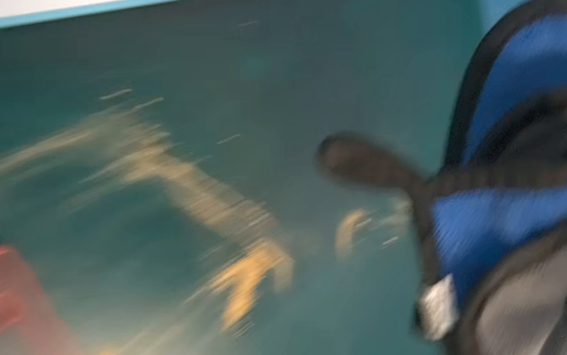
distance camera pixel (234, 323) Close to 24.3cm.
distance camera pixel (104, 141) Close to 20.6cm.
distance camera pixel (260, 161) Close to 25.3cm.
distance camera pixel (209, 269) Close to 23.5cm.
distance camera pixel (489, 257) Close to 15.3cm.
